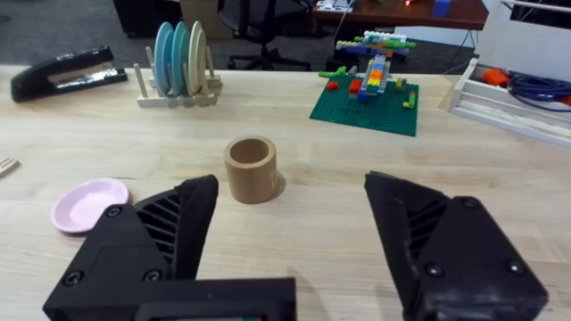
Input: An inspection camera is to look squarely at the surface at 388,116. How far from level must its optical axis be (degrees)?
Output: about 89°
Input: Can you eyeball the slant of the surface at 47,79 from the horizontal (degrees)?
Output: about 87°
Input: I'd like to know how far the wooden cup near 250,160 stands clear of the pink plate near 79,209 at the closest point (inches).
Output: about 4.7 inches
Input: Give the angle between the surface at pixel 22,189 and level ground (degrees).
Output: about 0°
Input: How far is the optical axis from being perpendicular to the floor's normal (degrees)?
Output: about 41°
